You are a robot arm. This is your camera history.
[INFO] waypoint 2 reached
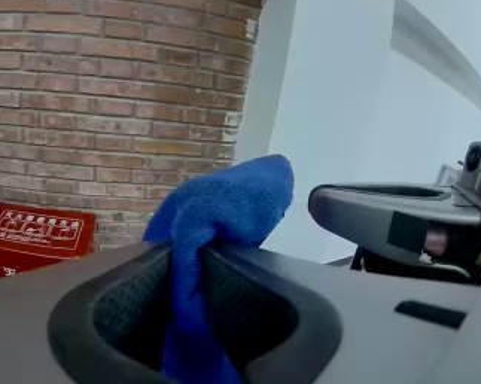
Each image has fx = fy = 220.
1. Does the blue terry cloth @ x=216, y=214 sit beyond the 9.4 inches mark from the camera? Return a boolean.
False
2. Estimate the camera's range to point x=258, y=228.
4.6 inches.
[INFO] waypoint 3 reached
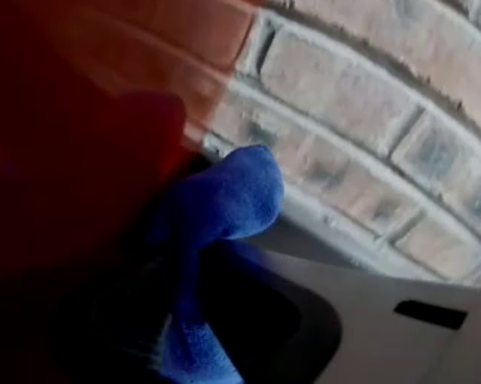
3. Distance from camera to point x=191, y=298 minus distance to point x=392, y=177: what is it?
-2.7 inches.
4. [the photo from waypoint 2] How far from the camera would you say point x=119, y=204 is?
29.5 inches.
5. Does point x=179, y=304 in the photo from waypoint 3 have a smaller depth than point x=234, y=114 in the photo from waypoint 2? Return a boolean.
True
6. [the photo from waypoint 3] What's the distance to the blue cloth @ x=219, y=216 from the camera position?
4.1 inches.
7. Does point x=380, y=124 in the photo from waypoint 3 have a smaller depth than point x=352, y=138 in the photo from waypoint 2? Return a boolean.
True
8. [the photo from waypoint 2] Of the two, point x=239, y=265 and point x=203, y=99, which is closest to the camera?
Point x=239, y=265.
